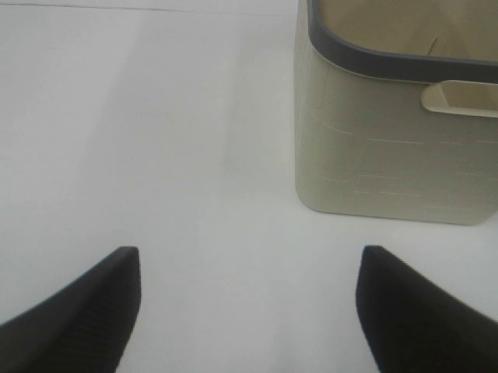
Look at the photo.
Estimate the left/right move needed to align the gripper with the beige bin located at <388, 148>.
right 12.0 cm
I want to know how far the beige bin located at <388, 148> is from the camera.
32.3 cm
